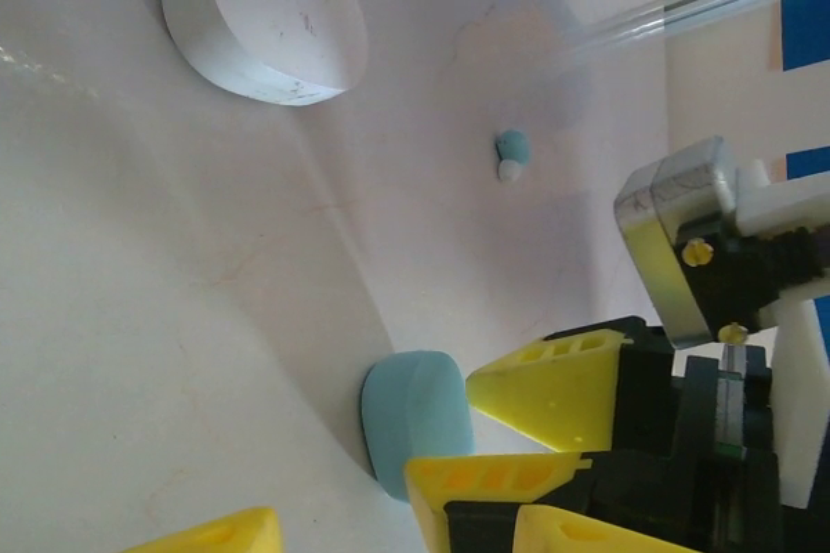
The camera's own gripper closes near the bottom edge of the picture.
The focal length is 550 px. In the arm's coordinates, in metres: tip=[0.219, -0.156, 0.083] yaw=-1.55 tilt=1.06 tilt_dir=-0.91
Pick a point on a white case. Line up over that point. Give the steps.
White case: pixel (271, 47)
Spot straight below the gripper: (165, 490)
Offset right in the picture ≈ 0.007 m
Offset up in the picture ≈ 0.110 m
Picture right, in the arm's axes = (cos(yaw), sin(yaw)) = (cos(-1.55), sin(-1.55)) = (0.021, -1.000)
Picture up, in the arm's axes = (-sin(yaw), cos(yaw)) = (1.000, 0.021)
Move = offset right × picture right + offset up × picture up = 0.007 × (0.021, -1.000) + 0.110 × (1.000, 0.021) = (0.110, -0.005) m
New position = tip + move = (0.219, -0.156) + (0.110, -0.005) = (0.329, -0.161) m
Distance to move = √(0.110² + (-0.005)²) = 0.110 m
Lined up to begin with (within 0.02 m)? 0.110 ≥ 0.02, so no
